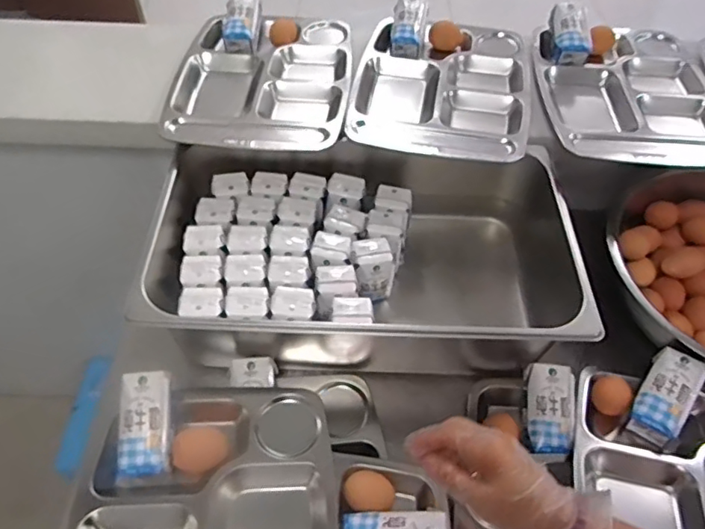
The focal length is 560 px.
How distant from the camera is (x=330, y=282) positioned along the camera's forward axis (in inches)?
26.96

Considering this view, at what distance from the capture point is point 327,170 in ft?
2.70

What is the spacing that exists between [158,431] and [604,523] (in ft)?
1.36

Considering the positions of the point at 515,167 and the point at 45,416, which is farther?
the point at 45,416

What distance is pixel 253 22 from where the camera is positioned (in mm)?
857

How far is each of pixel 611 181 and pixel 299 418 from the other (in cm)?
61.5

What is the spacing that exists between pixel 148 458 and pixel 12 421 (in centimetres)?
114.4

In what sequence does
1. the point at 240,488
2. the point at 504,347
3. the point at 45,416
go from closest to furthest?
the point at 240,488, the point at 504,347, the point at 45,416

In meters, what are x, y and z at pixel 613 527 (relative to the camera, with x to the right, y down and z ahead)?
(0.188, 0.190, 0.407)

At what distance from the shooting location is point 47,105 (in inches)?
39.83

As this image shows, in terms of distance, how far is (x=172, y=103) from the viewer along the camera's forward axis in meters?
0.78

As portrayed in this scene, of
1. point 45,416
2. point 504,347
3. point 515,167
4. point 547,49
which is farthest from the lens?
point 45,416

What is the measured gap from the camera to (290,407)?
24.16 inches

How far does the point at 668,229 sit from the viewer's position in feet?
2.68

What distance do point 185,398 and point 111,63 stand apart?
722mm

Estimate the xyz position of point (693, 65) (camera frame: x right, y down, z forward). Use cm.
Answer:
(51.8, -30.2, 85.7)

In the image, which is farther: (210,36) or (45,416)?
(45,416)

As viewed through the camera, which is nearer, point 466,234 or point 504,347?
point 504,347

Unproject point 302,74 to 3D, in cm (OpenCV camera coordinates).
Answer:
(-7.7, -29.4, 87.3)

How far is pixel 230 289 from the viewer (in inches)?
26.86

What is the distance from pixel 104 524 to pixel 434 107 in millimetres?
639

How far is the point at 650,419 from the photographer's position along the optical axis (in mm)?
616

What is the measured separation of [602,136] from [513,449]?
0.49 meters
